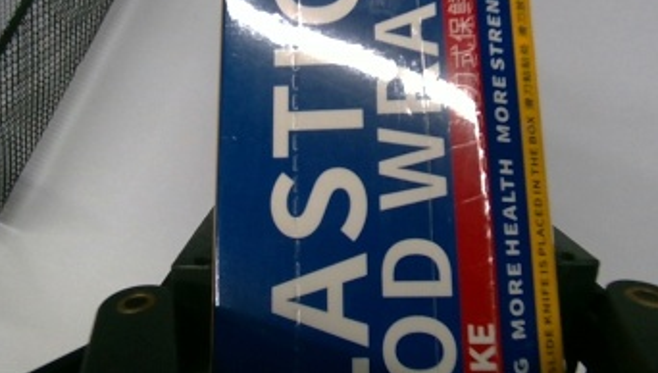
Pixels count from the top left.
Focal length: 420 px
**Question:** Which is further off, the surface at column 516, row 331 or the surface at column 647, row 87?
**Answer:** the surface at column 647, row 87

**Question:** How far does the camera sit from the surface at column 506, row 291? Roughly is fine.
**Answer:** 7 cm

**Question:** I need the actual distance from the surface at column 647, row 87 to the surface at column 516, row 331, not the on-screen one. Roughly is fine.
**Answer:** 23 cm

